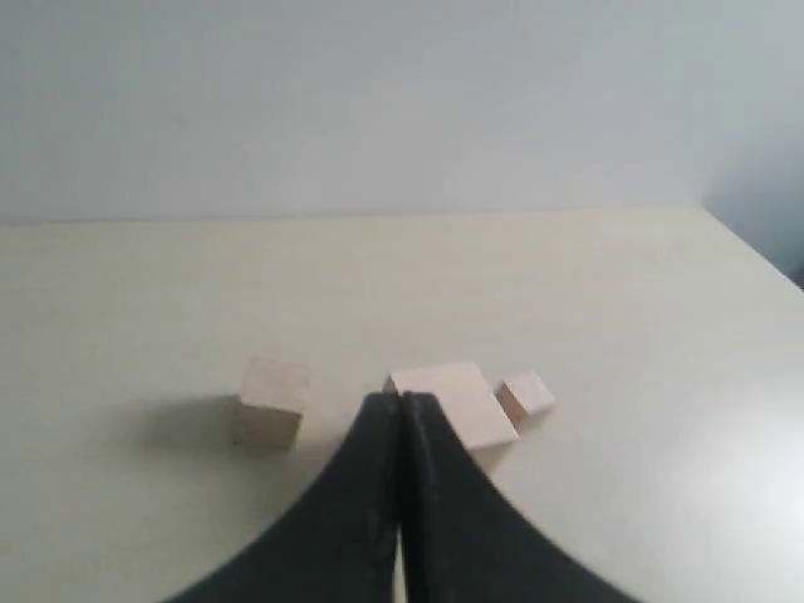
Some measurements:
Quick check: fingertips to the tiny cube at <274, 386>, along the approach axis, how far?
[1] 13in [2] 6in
1
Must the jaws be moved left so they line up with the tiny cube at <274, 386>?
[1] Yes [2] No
1
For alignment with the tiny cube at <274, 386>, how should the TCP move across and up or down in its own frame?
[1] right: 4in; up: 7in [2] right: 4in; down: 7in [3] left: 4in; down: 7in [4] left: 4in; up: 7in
3
